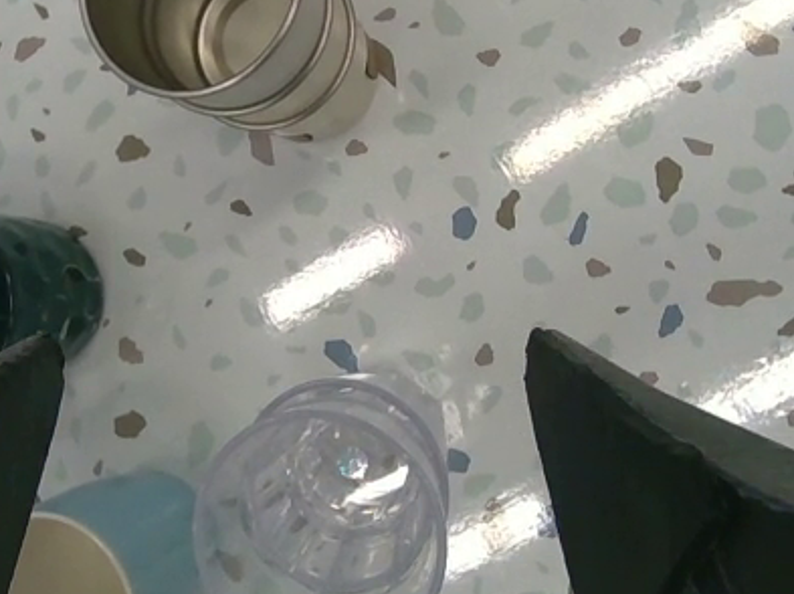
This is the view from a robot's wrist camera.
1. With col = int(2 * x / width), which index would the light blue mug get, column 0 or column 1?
column 0
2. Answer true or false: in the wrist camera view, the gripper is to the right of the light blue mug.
true
